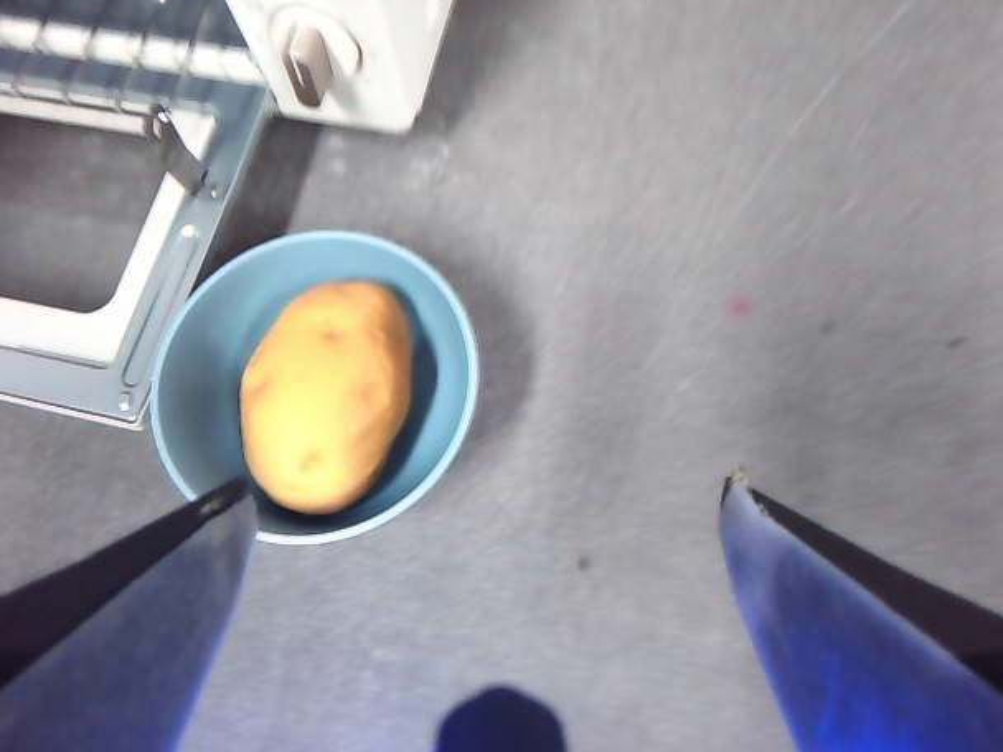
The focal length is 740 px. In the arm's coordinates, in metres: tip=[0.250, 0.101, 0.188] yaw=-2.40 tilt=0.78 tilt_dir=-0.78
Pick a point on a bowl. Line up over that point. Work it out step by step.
Bowl: pixel (444, 358)
Spot straight below the gripper: (502, 593)
Error right in the image ≈ -0.024 m
Error up in the image ≈ 0.090 m
Image right, in the arm's axes = (cos(yaw), sin(yaw)) = (cos(-2.40), sin(-2.40)) = (-0.737, -0.675)
Image up, in the arm's axes = (-sin(yaw), cos(yaw)) = (0.675, -0.737)
Move = error right × image right + error up × image up = -0.024 × (-0.737, -0.675) + 0.090 × (0.675, -0.737) = (0.078, -0.050) m
Target = tip + move = (0.250, 0.101) + (0.078, -0.050) = (0.328, 0.051) m
Length of the move = √(0.078² + (-0.050)²) = 0.093 m
Lined up already (within 0.02 m)? 0.093 ≥ 0.02, so no
